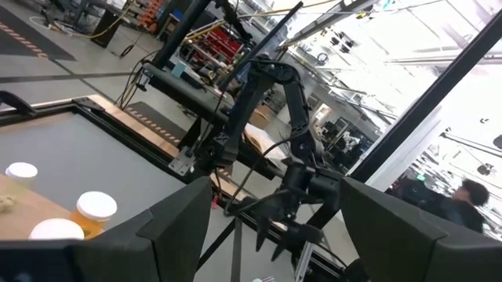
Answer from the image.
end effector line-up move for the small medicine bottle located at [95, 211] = 20 centimetres left, then 13 centimetres down
